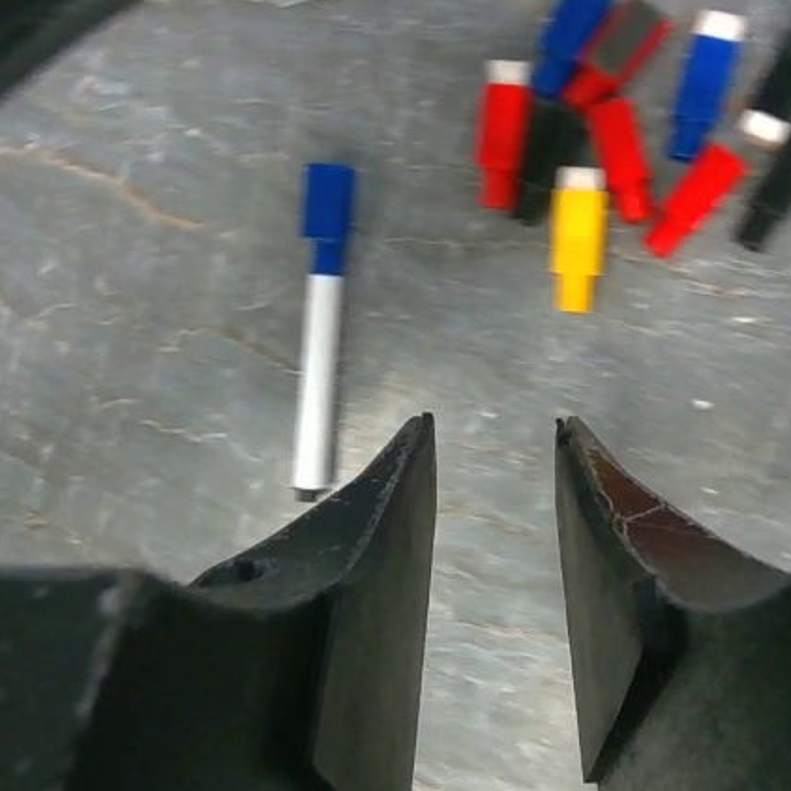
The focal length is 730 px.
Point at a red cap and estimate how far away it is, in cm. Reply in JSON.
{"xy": [718, 167], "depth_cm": 19.8}
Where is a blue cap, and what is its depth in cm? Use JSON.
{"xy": [327, 210], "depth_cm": 21.6}
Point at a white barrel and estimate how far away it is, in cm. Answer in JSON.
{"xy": [323, 298], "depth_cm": 22.2}
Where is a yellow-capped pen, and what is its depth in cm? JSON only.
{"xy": [582, 205], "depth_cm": 20.6}
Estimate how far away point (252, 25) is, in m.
0.230
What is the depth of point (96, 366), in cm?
24.4
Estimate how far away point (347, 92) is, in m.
0.226
